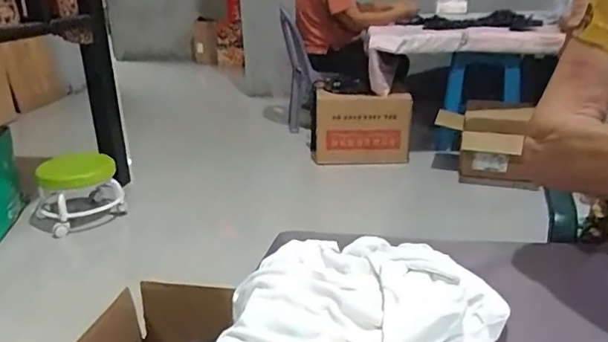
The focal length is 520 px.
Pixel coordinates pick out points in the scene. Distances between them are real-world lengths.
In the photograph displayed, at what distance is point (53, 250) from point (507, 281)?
1991 mm

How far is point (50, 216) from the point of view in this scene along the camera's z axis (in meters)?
1.68

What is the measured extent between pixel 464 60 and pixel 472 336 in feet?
5.72

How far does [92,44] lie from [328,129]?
3.167 ft

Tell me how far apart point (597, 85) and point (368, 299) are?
0.29 meters

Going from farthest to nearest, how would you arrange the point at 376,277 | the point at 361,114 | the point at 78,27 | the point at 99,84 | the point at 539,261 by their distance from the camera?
1. the point at 361,114
2. the point at 99,84
3. the point at 78,27
4. the point at 539,261
5. the point at 376,277

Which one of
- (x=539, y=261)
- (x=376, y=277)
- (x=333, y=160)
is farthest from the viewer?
(x=333, y=160)

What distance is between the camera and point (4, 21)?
137.2 centimetres

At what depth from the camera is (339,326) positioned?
42.2cm

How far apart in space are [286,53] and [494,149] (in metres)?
1.31

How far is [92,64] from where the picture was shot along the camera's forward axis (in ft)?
5.80

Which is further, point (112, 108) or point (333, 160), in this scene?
point (333, 160)

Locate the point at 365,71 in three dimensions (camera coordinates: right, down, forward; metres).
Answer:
(0.246, -0.397, 2.069)

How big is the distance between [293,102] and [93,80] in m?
1.30

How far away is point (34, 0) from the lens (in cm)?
152.1

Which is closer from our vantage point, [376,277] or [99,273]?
[376,277]

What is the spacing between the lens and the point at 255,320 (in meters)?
0.45

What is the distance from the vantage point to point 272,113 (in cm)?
278.8

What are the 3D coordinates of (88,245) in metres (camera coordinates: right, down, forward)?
(-0.875, 0.303, 2.093)

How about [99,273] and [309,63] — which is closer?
[99,273]

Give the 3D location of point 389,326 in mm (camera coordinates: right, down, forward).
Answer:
(67, 123, 409)

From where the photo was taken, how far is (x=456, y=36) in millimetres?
1826

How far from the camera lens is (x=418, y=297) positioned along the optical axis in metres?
0.42
